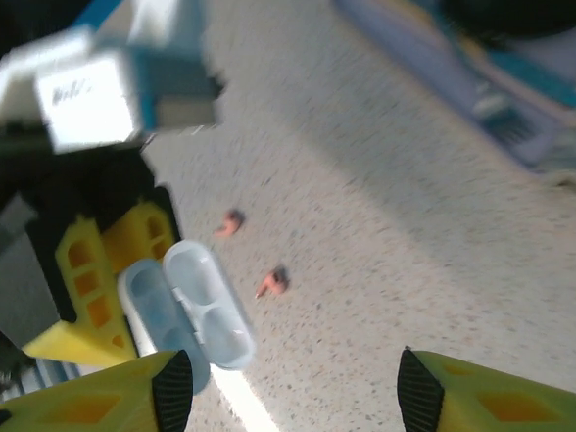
* **lens-to-spot at (22, 7) distance:** 559 millimeters
* **farther from viewpoint the spot at (312, 187) vs the spot at (224, 279):** The spot at (312, 187)
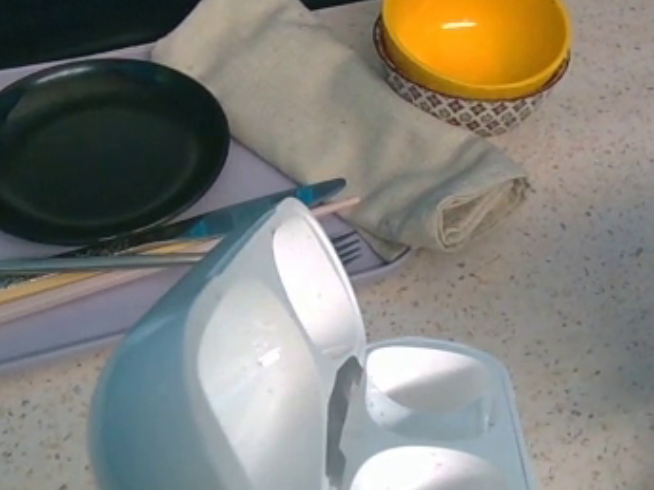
* **lens-to-spot at (472, 206) distance:** 391 millimeters
* **farther from viewpoint the spot at (483, 209) vs the spot at (535, 130):** The spot at (535, 130)
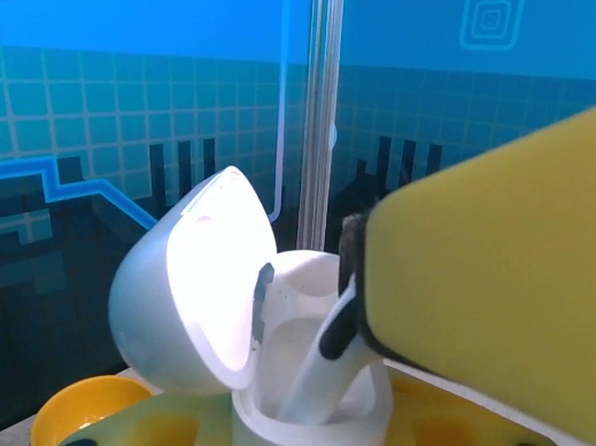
* **lens-to-spot at (250, 445) distance:** 60 millimeters
* **farther from viewpoint the spot at (447, 161) vs the spot at (182, 333):** The spot at (447, 161)
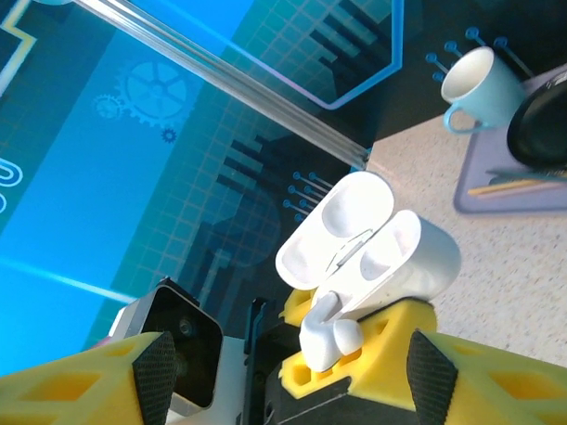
* **lens-to-spot at (494, 376) distance:** 67 millimeters
* **farther from viewpoint the spot at (454, 414) vs the spot at (431, 194):** The spot at (431, 194)
